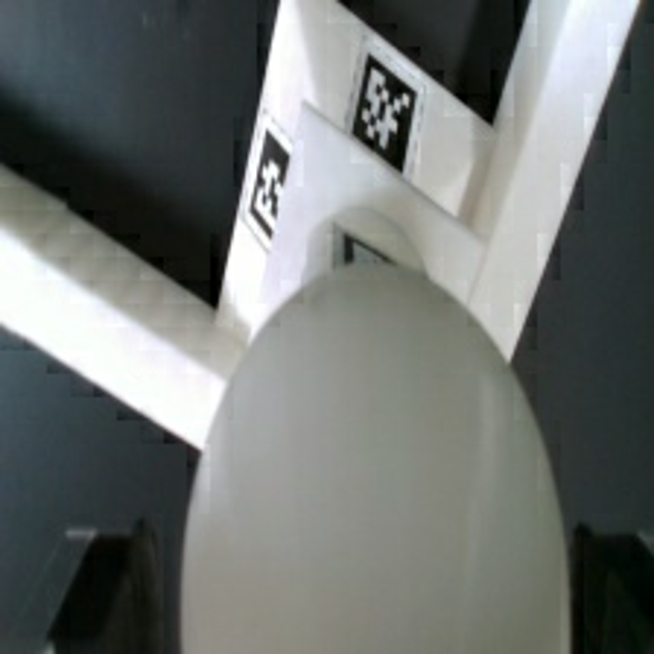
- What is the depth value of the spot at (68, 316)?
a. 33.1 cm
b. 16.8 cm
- b
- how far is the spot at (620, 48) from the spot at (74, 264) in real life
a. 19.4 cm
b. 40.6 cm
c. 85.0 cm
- a
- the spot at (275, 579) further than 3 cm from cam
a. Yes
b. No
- a
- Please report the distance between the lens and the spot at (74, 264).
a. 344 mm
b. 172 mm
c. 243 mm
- b
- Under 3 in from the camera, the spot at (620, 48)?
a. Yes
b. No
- b
